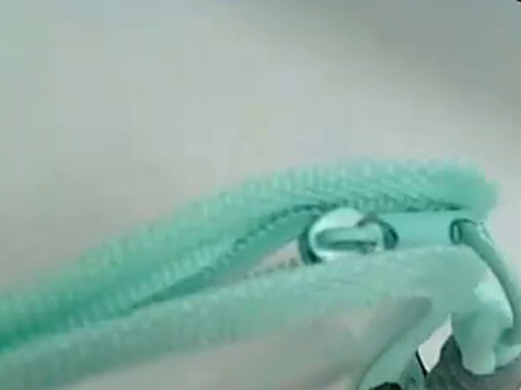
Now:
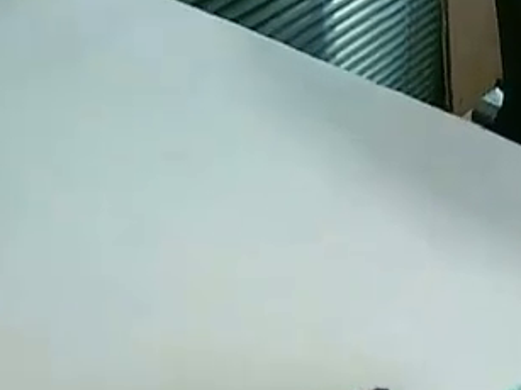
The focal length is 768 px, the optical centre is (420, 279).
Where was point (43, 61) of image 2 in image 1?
out of view
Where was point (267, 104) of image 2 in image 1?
out of view
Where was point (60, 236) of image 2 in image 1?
out of view
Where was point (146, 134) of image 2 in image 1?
out of view
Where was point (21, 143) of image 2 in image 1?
out of view
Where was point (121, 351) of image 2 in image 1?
out of view
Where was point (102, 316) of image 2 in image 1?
out of view
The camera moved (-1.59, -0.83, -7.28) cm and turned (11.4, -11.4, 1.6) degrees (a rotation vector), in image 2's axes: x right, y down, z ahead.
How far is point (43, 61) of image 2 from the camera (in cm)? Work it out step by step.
Same point in image 1: out of view, so can't triangulate
Depth ~ 59.2 cm
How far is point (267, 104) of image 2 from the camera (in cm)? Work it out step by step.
Same point in image 1: out of view, so can't triangulate
Depth ~ 57.1 cm
